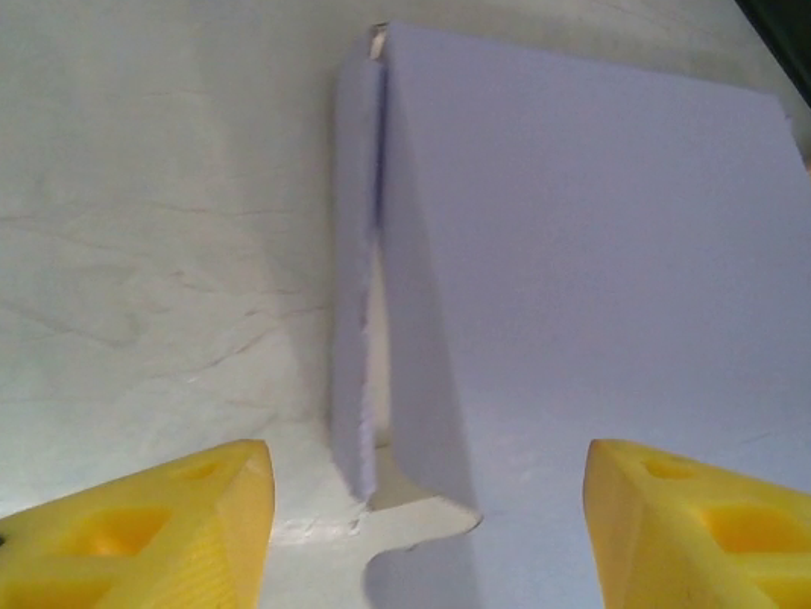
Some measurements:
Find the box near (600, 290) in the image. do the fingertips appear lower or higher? Lower
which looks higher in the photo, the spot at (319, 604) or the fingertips The fingertips
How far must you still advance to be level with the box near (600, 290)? Approx. 3.2 inches
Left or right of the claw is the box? Right
